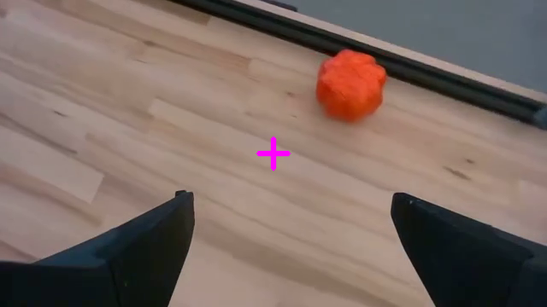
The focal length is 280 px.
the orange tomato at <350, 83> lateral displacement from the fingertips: right 7.1 centimetres
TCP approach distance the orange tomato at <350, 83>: 19.9 centimetres
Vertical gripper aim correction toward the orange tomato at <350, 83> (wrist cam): up
